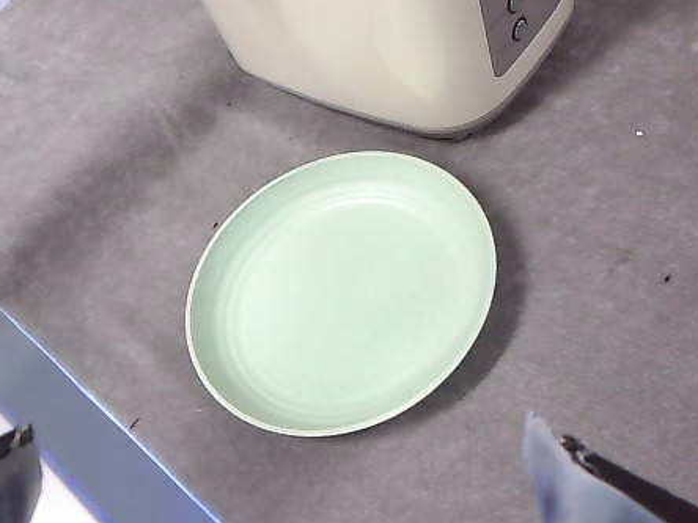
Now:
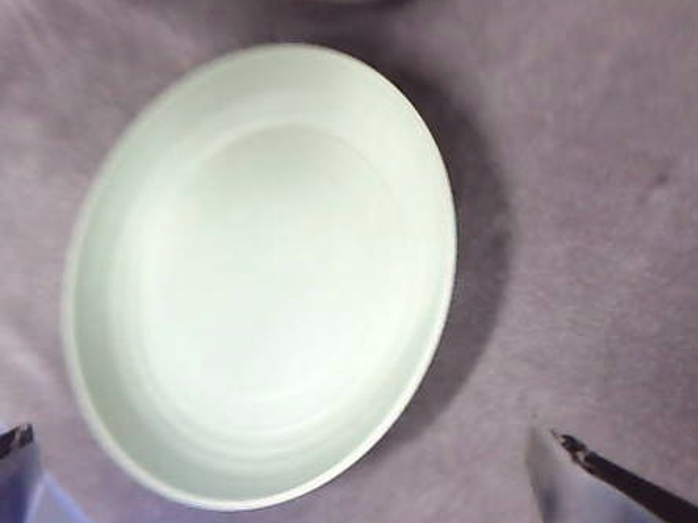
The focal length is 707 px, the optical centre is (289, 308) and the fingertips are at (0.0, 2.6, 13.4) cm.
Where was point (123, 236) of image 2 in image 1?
[235, 262]
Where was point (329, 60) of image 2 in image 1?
[416, 164]
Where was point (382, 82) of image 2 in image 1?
[454, 180]
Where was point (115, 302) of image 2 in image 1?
[222, 306]
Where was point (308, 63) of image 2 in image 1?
[401, 165]
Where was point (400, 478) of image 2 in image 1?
[435, 432]
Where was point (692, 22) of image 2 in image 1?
[646, 176]
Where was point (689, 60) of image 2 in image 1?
[643, 196]
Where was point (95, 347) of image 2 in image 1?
[203, 334]
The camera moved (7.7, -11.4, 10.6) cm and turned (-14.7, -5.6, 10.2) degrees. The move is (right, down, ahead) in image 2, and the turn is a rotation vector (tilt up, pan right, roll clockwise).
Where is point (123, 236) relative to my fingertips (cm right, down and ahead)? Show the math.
Match in image 1: (235, 262)
Lens distortion: small
With the camera's turn undone = (235, 262) rotated by (14.7, 5.6, -10.2) degrees = (279, 79)
Shift in y = 79 - 236 = -157 px
Pixels from centre = 79 - 308 = -229 px
Depth = (focal length * move down - pixels from centre * move ahead) / shift = (707 * (-11.4) - (-229) * 10.6) / (-157) = (-8059.8 - (-2427.4)) / (-157) = -5632.4 / (-157) = 35.9 cm
Right of the camera = (x - centre x) * depth / focal length = (123 - 289) * 35.9 / 707 = -8.4 cm
Down from the camera = (y - centre y) * depth / focal length = (236 - 308) * 35.9 / 707 = -3.7 cm
From the fingertips = (right, down, depth) - fingertips = (-8.4, -3.7, 35.9) - (0.0, 2.6, 13.4) = (-8.4, -6.3, 22.5) cm
Between the fingers? no
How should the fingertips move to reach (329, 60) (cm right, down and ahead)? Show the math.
Match in image 1: (416, 164)
Lens distortion: small
With the camera's turn undone = (416, 164) rotated by (14.7, 5.6, -10.2) degrees = (456, -75)
Shift in y = -75 - 60 = -135 px
Pixels from centre = -75 - 308 = -383 px
Depth = (focal length * move down - pixels from centre * move ahead) / shift = (707 * (-11.4) - (-383) * 10.6) / (-135) = (-8059.8 - (-4059.8)) / (-135) = -4000 / (-135) = 29.6 cm
Right of the camera = (x - centre x) * depth / focal length = (329 - 289) * 29.6 / 707 = 1.7 cm
Down from the camera = (y - centre y) * depth / focal length = (60 - 308) * 29.6 / 707 = -10.4 cm
From the fingertips = (right, down, depth) - fingertips = (1.7, -10.4, 29.6) - (0.0, 2.6, 13.4) = (1.7, -13.0, 16.2) cm
Between the fingers? no
